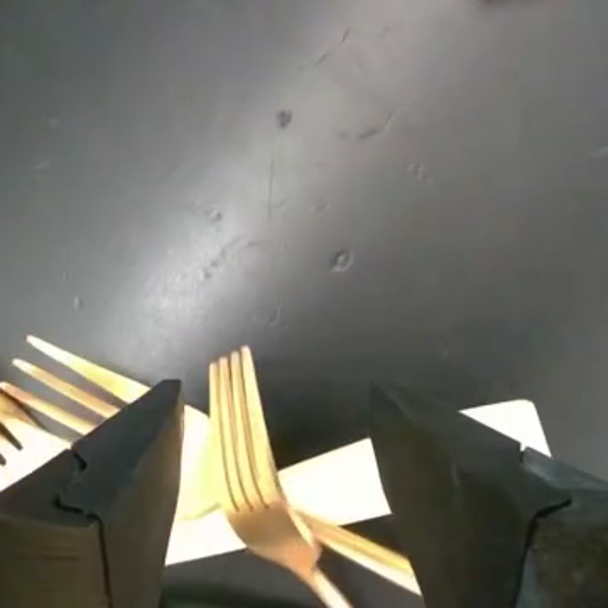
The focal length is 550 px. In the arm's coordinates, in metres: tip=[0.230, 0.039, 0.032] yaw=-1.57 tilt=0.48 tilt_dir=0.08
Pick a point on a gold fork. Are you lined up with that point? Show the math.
Gold fork: at (247, 443)
Where the gripper would land: (270, 397)
Offset right in the image ~ -0.006 m
Offset up in the image ~ -0.009 m
Image right, in the arm's axes = (cos(yaw), sin(yaw)) = (cos(-1.57), sin(-1.57)) = (0.001, -1.000)
Image up, in the arm's axes = (-sin(yaw), cos(yaw)) = (1.000, 0.001)
Move = offset right * image right + offset up * image up = -0.006 * (0.001, -1.000) + (-0.009) * (1.000, 0.001) = (-0.009, 0.006) m
Goal = tip + move = (0.230, 0.039) + (-0.009, 0.006) = (0.221, 0.045) m
Length of the move = sqrt((-0.009)**2 + 0.006**2) = 0.011 m
Lined up (within 0.02 m)? 0.011 < 0.02, so yes
